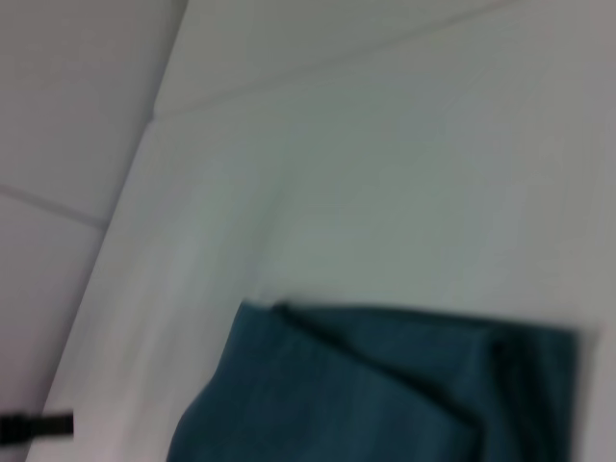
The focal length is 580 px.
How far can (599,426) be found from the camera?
0.278 m

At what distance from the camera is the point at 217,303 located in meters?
0.571

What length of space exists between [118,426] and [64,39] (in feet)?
1.809

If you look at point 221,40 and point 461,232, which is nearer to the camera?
point 461,232

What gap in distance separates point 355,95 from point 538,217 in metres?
0.231

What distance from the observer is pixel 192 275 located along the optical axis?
0.629 m

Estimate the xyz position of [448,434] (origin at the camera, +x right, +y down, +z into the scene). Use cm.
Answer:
(7.5, 11.2, 32.8)

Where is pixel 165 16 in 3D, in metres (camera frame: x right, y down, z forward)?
(-0.238, -0.347, 0.941)

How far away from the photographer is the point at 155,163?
81.8 centimetres

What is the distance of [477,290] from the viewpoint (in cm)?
35.3

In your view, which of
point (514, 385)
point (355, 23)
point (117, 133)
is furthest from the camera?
point (117, 133)

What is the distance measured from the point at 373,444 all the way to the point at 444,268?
0.118 metres

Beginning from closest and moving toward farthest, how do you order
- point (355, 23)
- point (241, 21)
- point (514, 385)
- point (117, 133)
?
point (514, 385) < point (355, 23) < point (241, 21) < point (117, 133)

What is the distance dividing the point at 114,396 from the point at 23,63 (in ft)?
1.564

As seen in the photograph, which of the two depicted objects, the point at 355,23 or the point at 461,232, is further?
the point at 355,23

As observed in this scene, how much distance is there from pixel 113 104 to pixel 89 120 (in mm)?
46

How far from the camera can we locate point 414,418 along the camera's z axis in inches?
13.54

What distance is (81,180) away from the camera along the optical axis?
85.4cm

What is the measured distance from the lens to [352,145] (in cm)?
49.6

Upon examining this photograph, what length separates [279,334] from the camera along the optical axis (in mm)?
469

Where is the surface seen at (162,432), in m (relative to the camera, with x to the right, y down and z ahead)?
(-0.145, 0.191, 0.564)

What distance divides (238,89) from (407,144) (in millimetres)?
323

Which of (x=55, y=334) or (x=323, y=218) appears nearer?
(x=323, y=218)
